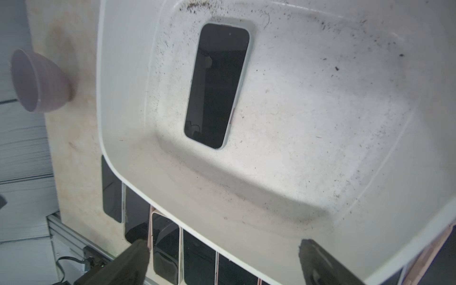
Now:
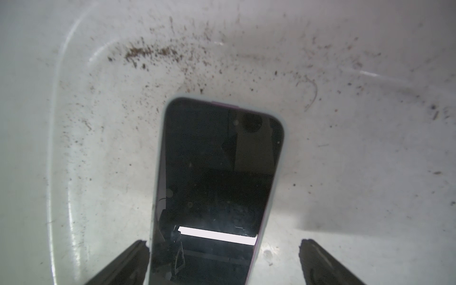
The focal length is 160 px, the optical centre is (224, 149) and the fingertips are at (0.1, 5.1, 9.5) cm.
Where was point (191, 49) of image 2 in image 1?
[215, 1]
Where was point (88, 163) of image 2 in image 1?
[164, 65]
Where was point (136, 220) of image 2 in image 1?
[182, 95]
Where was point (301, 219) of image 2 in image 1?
[259, 89]
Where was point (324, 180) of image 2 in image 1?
[270, 67]
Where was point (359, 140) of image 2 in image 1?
[288, 44]
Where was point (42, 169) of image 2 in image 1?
[147, 62]
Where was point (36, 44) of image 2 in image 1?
[155, 1]
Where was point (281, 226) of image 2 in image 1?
[249, 94]
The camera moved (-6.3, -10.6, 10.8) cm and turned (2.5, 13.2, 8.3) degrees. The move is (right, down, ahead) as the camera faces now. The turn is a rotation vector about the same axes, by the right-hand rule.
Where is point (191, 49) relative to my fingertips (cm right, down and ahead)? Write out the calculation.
Same point in image 1: (215, 1)
Lens distortion: small, but non-square pixels can throw off triangulation
Depth ~ 9.2 cm
Right of the camera ~ -1.9 cm
Down from the camera ~ -5.3 cm
From the fingertips = (right, down, depth) - fingertips = (-1.9, -5.3, 9.2) - (0.1, 5.1, 9.5) = (-2.0, -10.4, -0.3) cm
Would the fingertips close on that exact spot? no
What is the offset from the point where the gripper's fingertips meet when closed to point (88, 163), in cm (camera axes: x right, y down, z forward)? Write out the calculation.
Same point in image 1: (164, 65)
Lens distortion: small, but non-square pixels can throw off triangulation
Depth ~ 11.3 cm
Right of the camera = (x - centre x) * depth / focal length = (88 - 224) * 11.3 / 160 = -9.6 cm
Down from the camera = (y - centre y) * depth / focal length = (163 - 149) * 11.3 / 160 = 1.0 cm
From the fingertips = (right, down, depth) - fingertips = (-9.6, 1.0, 11.3) - (0.1, 5.1, 9.5) = (-9.7, -4.1, 1.8) cm
Would the fingertips close on that exact spot? no
